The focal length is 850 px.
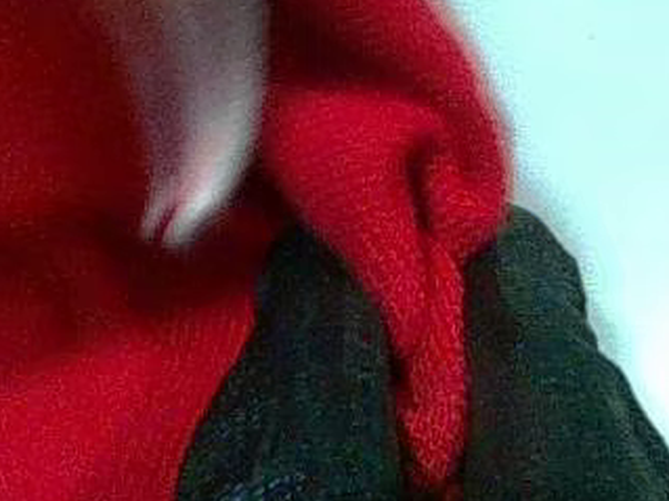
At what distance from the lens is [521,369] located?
66mm

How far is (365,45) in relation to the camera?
0.238 feet

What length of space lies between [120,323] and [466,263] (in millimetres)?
42

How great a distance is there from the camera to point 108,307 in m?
0.095

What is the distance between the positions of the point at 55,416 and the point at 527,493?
0.058m

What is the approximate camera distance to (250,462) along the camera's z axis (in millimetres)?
62

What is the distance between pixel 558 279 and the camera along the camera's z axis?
0.238 feet

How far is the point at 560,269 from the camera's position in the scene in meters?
0.074

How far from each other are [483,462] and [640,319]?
0.052m

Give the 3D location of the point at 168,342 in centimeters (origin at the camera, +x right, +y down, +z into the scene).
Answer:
(-1.8, 1.0, 9.3)

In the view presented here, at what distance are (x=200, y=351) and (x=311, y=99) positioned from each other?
32 mm

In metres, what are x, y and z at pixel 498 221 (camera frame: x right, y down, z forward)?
(0.014, -0.003, 0.076)

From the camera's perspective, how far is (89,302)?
0.312 feet

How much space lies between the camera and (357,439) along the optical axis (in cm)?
6.2

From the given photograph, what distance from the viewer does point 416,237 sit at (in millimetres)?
73

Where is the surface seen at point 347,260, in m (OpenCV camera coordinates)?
(0.001, 0.001, 0.072)
